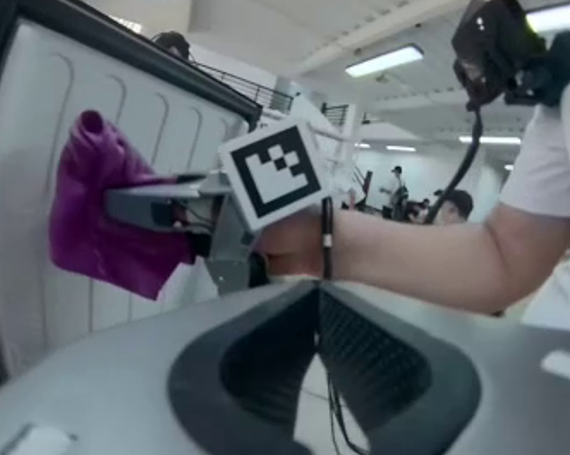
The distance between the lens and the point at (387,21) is 178.9 centimeters.
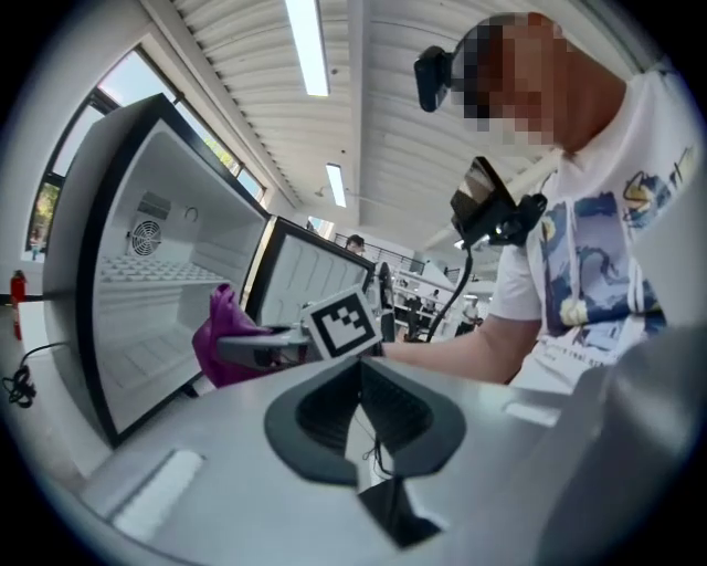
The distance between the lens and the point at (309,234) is 46.1 centimeters.
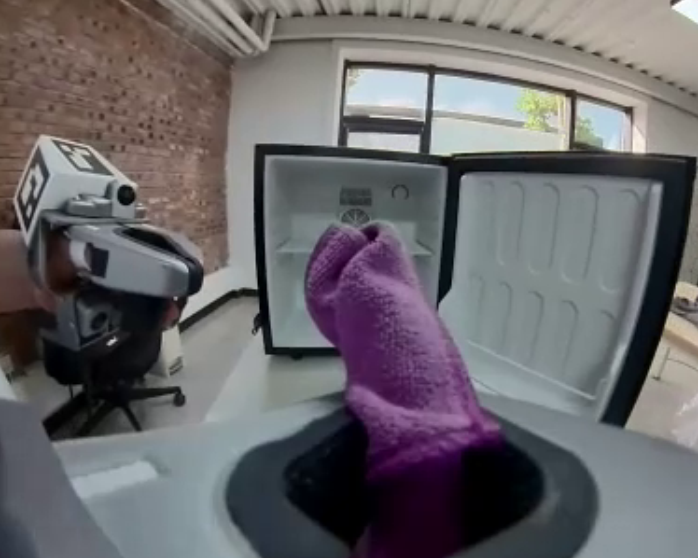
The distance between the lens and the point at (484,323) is 47.9 centimeters.
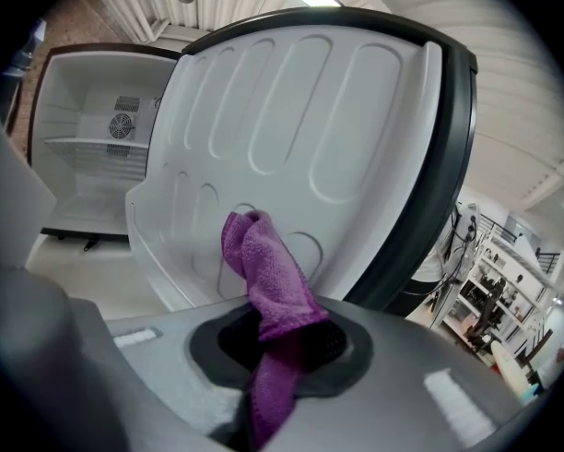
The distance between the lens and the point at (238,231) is 10.8 centimeters.
